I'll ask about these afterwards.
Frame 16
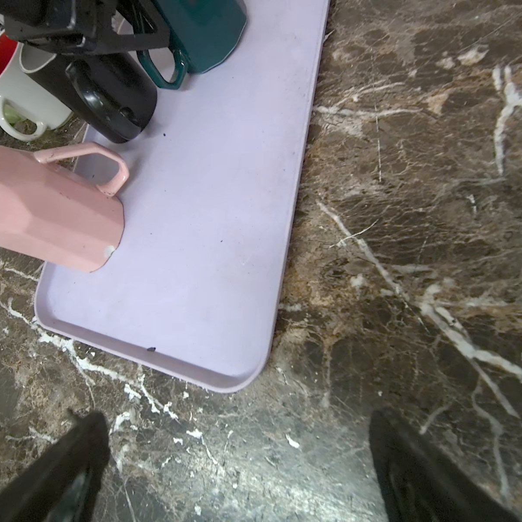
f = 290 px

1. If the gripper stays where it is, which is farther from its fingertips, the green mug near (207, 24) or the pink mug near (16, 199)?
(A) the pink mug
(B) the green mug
B
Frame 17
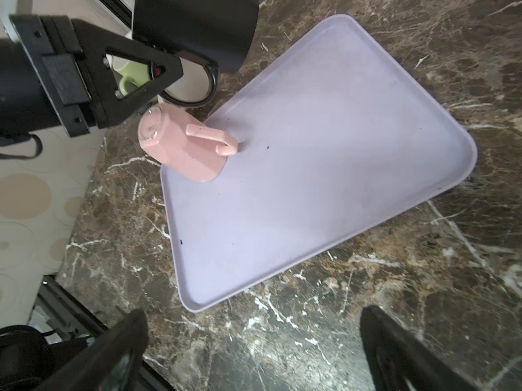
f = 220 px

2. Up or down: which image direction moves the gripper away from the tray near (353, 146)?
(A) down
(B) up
A
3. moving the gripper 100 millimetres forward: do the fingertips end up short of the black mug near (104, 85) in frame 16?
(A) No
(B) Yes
B
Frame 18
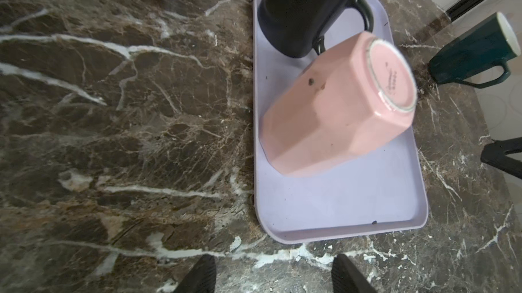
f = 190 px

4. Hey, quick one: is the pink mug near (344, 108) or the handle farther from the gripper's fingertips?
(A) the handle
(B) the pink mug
A
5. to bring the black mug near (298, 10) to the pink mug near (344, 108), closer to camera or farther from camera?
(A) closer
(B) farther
A
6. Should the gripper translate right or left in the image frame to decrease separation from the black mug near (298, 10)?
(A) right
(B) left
A
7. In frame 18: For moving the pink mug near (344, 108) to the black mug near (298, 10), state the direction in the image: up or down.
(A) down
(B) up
B
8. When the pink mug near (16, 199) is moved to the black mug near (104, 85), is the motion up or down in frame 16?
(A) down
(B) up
B
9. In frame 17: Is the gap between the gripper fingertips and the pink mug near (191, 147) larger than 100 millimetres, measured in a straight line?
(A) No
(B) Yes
B
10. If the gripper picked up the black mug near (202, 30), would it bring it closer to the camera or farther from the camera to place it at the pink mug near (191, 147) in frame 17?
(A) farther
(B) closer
A
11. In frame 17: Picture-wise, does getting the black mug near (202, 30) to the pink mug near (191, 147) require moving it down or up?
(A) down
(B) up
A
